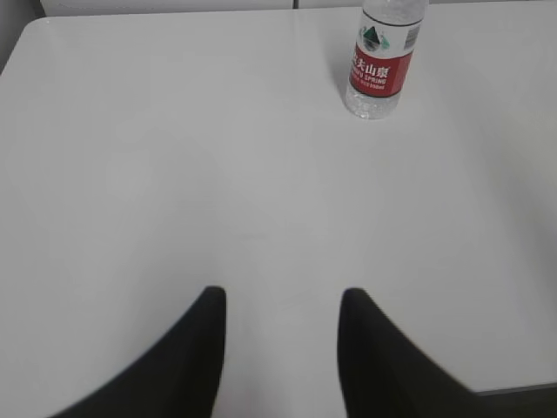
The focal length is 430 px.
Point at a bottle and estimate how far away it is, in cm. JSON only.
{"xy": [389, 26], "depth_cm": 41.1}
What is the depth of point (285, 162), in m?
0.46
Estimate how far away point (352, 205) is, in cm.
41.9
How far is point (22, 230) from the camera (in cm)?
39.9
